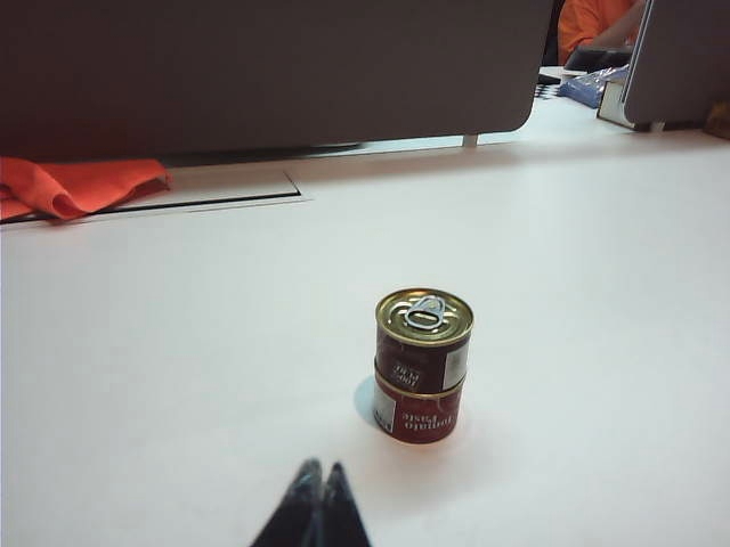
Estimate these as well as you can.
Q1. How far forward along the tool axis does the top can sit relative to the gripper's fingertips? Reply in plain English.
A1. Roughly 0.173 m ahead of the tips.

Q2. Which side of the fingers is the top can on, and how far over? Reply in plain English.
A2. Best guess: 0.036 m right.

